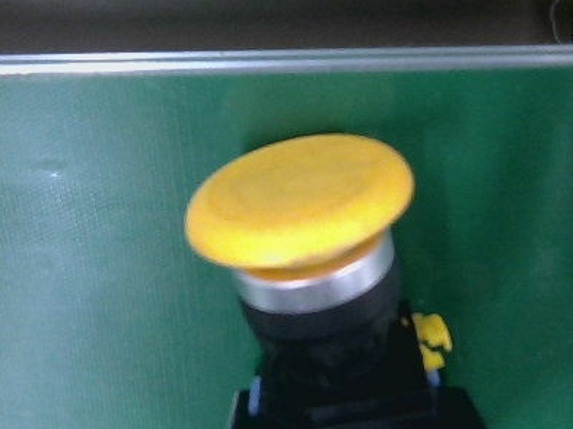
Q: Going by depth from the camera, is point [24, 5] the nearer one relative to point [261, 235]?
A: no
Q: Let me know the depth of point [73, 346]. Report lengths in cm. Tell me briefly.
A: 15.6 centimetres from the camera.
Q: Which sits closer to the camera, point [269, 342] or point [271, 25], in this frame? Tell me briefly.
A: Point [269, 342], I think.
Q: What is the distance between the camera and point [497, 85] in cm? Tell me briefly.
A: 12.7 centimetres.
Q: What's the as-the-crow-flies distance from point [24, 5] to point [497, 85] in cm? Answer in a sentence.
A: The distance is about 13.9 centimetres.
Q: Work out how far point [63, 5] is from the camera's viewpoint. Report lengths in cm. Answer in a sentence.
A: It's about 19.4 centimetres away.
